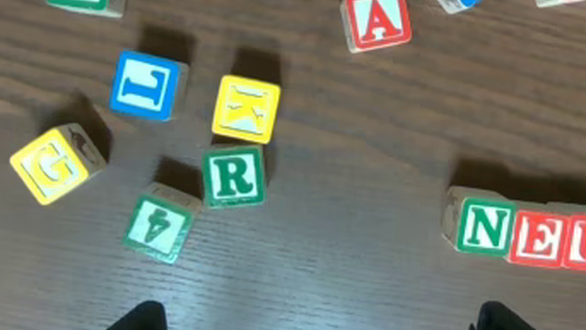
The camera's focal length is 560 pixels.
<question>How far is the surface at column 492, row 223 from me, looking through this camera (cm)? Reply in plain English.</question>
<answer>Seen from the camera, the surface at column 492, row 223 lies at a depth of 29.3 centimetres.</answer>
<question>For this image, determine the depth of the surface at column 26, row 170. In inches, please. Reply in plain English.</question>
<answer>The surface at column 26, row 170 lies at roughly 11.3 inches from the camera.</answer>
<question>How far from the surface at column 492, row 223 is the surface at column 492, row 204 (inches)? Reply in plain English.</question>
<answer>Taking depth into account, the surface at column 492, row 204 and the surface at column 492, row 223 are 0.4 inches apart.</answer>
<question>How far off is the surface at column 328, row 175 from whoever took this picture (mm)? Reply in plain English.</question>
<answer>From the viewpoint of this photo, the surface at column 328, row 175 is 319 millimetres away.</answer>
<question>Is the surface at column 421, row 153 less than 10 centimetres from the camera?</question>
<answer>no</answer>
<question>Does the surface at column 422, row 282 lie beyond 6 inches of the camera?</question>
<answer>yes</answer>
